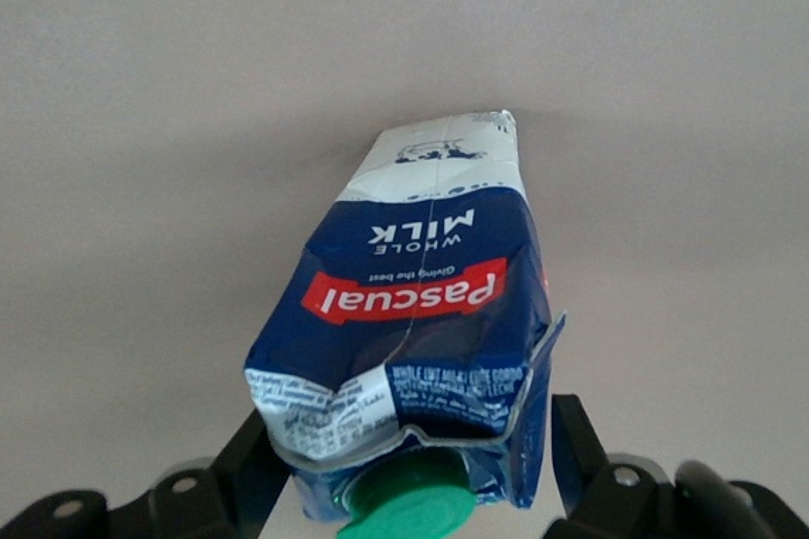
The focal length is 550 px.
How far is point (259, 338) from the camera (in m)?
0.131
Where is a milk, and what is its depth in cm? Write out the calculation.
Pixel: (409, 323)
Edges: (265, 326), (550, 307)
Size in the image = √((550 - 265)² + (326 - 307)²) = 286 px
Actual size ≈ 7.4 cm
Distance = focal length · actual size / size in the image = 550 · 7.4 / 286 = 14.2 cm
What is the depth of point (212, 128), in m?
0.306
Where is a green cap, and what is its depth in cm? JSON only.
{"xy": [402, 515], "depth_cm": 12.9}
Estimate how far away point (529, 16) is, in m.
0.284
